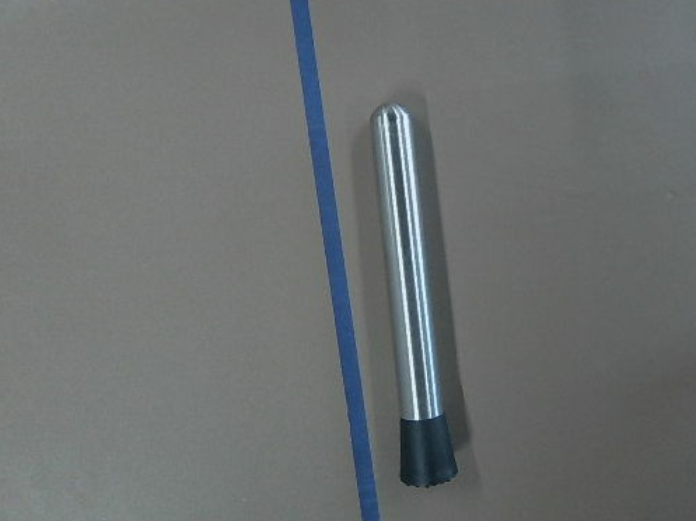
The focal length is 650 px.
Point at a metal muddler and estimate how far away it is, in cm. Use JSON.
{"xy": [427, 457], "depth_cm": 35.6}
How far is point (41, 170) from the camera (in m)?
0.347
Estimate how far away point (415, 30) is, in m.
0.376
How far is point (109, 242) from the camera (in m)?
0.352
